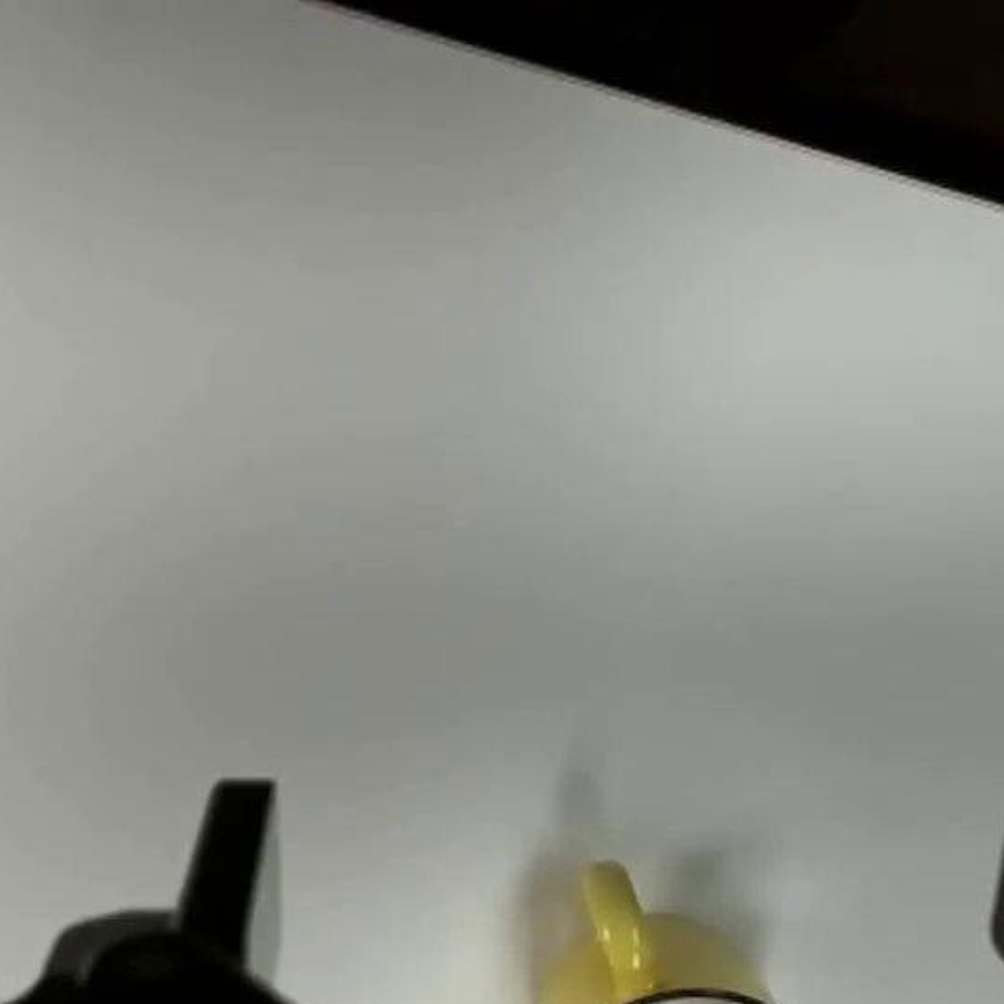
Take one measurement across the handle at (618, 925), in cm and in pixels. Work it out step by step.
True size ≈ 4.4 cm
Edges: (599, 863), (640, 995)
Size in pixels = √((640 − 599)² + (995 − 863)²) = 138 px
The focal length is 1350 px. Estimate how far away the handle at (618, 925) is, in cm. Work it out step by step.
Distance = focal length × true size ÷ size in pixels = 1350 × 4.4 ÷ 138 = 43.0 cm
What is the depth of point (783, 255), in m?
0.459
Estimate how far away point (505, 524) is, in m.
0.481
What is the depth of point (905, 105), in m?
1.222
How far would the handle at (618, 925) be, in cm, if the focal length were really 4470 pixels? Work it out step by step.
Distance = focal length × true size ÷ size in pixels = 4470 × 4.4 ÷ 138 = 142.5 cm
